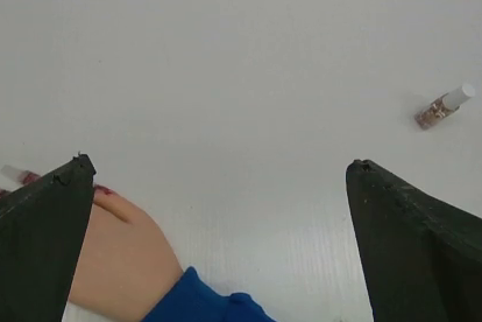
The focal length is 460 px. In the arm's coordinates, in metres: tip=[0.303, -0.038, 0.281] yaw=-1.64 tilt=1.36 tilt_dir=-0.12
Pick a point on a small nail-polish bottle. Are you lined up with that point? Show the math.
Small nail-polish bottle: at (449, 102)
Where the gripper would land if lowered straight down: (165, 270)
Gap right in the image ≈ 0.278 m
Gap up in the image ≈ 0.174 m
Image right, in the arm's axes = (cos(yaw), sin(yaw)) = (cos(-1.64), sin(-1.64)) = (-0.069, -0.998)
Image up, in the arm's axes = (-sin(yaw), cos(yaw)) = (0.998, -0.069)
Move = gap right · image right + gap up · image up = 0.278 · (-0.069, -0.998) + 0.174 · (0.998, -0.069) = (0.154, -0.289) m
Target = tip + move = (0.303, -0.038) + (0.154, -0.289) = (0.457, -0.327) m
Distance to move = √(0.154² + (-0.289)²) = 0.327 m
Lined up (within 0.02 m)? 0.327 ≥ 0.02, so no
